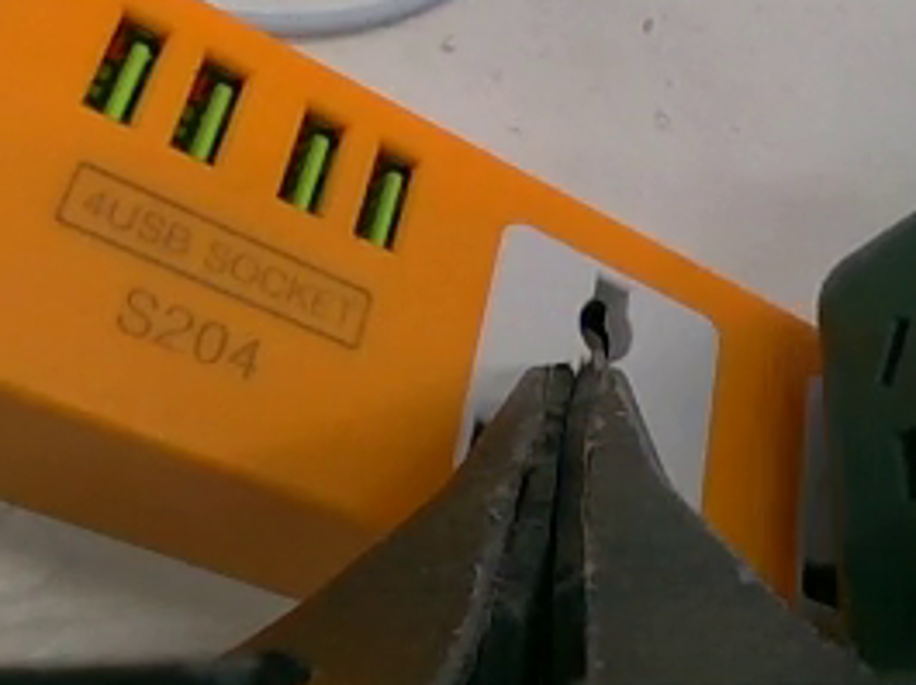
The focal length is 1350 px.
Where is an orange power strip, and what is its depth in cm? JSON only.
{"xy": [171, 292], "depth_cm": 13.2}
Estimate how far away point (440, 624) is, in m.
0.083
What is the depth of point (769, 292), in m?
0.231
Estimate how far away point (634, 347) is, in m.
0.165
